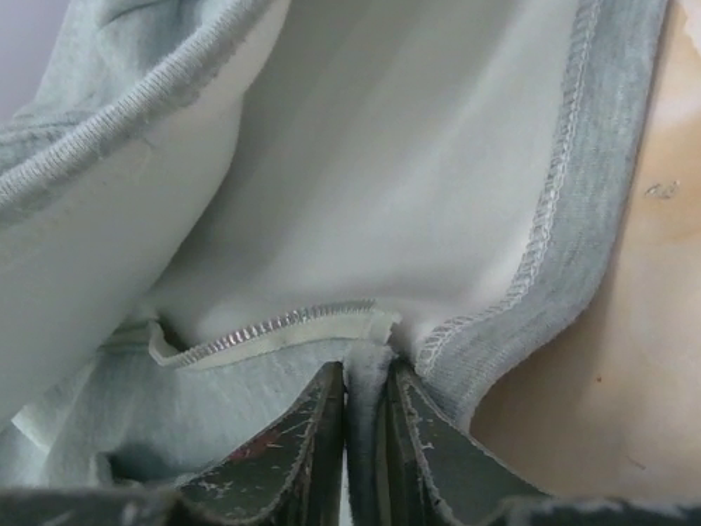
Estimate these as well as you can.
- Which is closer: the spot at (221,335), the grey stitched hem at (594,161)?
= grey stitched hem at (594,161)
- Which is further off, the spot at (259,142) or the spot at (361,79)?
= spot at (259,142)
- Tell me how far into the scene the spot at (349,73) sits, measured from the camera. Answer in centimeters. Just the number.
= 20.7
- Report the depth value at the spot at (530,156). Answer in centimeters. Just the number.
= 15.0
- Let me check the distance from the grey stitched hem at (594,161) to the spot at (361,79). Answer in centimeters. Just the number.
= 9.2
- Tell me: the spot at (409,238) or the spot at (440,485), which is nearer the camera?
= spot at (440,485)
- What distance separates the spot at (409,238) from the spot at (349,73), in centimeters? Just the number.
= 6.8
